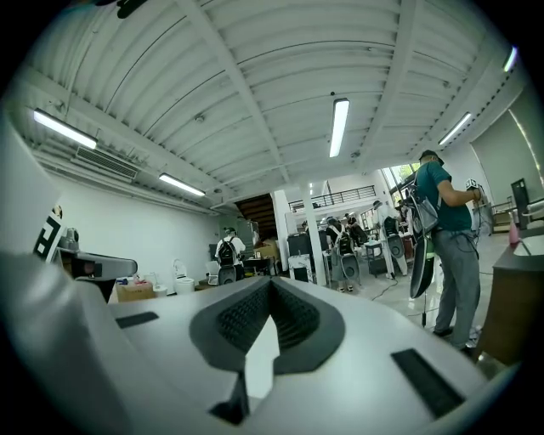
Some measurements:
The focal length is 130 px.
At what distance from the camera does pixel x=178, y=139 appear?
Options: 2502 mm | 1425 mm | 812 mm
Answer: 1425 mm
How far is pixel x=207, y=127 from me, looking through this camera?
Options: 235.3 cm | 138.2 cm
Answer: 138.2 cm
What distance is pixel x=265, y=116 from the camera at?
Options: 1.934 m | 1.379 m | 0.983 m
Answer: 1.379 m
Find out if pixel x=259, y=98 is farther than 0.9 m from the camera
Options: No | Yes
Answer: Yes
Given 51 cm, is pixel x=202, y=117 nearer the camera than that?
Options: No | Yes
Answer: No
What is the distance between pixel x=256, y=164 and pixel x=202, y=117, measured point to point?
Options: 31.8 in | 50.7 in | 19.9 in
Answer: 50.7 in
